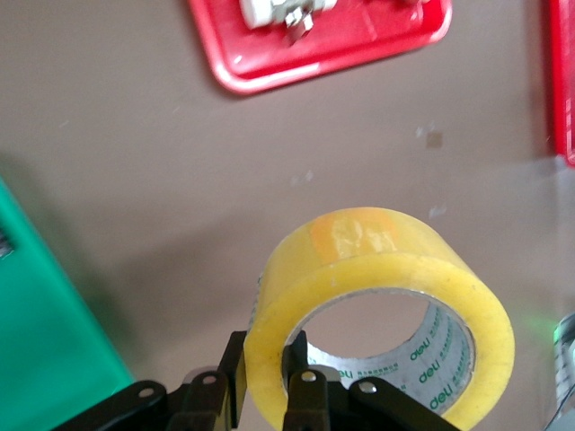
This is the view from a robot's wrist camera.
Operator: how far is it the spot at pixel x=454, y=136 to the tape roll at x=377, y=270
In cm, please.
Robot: around 49.3 cm
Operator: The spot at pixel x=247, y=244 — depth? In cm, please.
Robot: around 44.9 cm
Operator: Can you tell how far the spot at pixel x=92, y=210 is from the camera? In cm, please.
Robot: around 37.5 cm
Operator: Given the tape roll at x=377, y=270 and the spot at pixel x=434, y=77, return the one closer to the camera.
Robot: the tape roll at x=377, y=270
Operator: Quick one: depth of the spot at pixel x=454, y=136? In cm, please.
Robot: around 54.0 cm
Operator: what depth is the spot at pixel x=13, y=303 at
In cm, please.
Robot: around 36.2 cm
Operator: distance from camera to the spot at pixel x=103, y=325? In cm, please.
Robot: around 40.2 cm
